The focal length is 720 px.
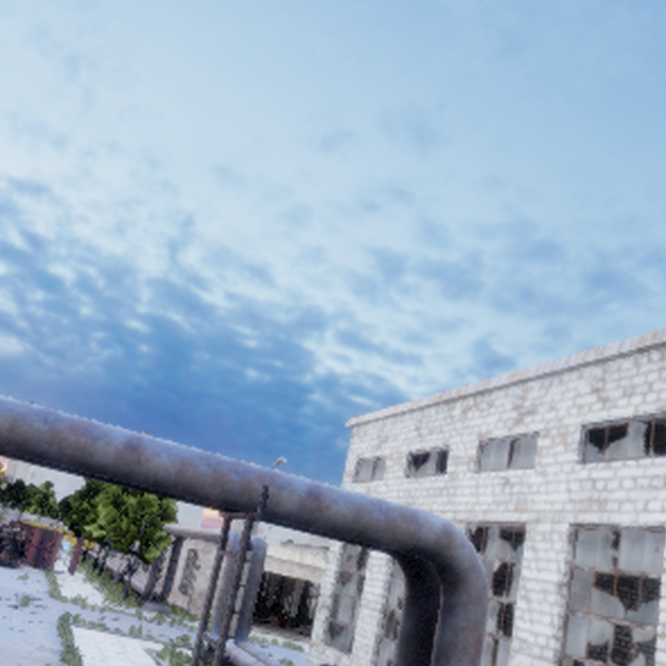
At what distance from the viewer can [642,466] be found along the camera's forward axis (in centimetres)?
1682

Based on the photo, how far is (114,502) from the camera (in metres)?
56.5

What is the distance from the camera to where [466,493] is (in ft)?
74.6

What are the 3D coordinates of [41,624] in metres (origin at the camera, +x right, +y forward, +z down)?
(-11.88, 27.52, 11.95)

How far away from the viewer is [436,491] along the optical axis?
24348mm

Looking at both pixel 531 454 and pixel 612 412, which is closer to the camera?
pixel 612 412

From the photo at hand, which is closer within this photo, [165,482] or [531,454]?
[165,482]

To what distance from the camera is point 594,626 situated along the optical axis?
114ft

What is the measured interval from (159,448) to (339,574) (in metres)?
23.4

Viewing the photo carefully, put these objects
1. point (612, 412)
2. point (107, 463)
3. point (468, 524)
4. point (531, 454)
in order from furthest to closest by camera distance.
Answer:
1. point (531, 454)
2. point (468, 524)
3. point (612, 412)
4. point (107, 463)

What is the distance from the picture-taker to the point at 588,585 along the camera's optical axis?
115ft

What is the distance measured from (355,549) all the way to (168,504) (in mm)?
18142

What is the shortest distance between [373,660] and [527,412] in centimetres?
1053

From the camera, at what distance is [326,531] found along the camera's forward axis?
8.60m

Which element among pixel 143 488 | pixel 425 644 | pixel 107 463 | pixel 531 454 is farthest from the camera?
pixel 531 454

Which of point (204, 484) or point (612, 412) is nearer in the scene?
point (204, 484)

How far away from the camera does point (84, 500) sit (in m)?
72.1

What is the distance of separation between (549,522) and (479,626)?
10727 mm

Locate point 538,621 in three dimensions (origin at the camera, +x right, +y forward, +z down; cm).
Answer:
(497, 1804, 723)

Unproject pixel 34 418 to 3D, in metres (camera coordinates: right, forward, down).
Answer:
(-3.23, 7.42, 0.95)

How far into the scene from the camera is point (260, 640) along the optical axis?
4061cm

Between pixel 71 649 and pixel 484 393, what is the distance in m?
15.3

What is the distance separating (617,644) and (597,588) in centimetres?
275
